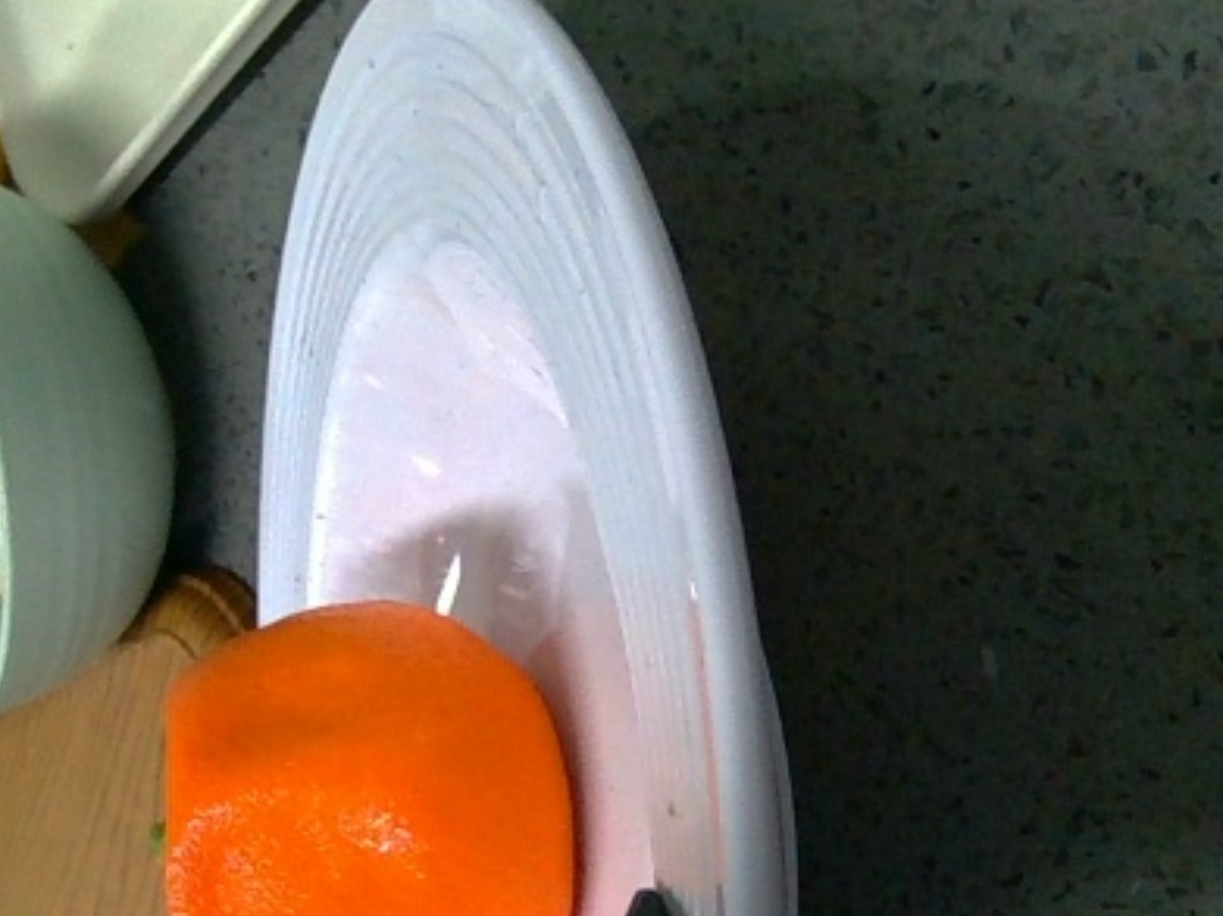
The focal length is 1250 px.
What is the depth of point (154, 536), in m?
0.297
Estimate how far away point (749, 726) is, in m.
0.076
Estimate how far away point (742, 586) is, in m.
0.076
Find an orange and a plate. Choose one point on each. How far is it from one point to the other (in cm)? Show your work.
Orange: at (370, 858), depth ≈ 15.4 cm
Plate: at (495, 451), depth ≈ 18.4 cm
Difference in the image plane ≈ 5.7 cm
Depth difference = 18.4 - 15.4 = 3.0 cm
Straight-line distance = √(difference in the image plane² + depth difference²) = √(5.7² + 3.0²) = 6.4 cm
